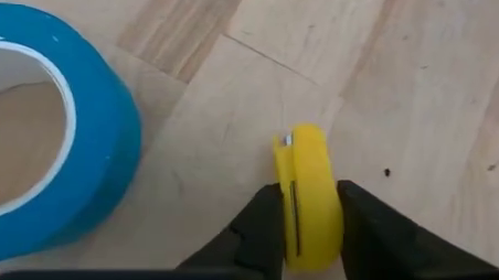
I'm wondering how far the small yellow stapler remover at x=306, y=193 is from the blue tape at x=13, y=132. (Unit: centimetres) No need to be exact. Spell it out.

Nine centimetres.

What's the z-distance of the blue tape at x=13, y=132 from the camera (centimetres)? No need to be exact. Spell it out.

Ten centimetres.

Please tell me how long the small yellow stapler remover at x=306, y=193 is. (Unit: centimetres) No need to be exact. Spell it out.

Four centimetres.

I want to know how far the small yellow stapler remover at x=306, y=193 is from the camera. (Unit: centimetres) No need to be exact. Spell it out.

Nine centimetres.

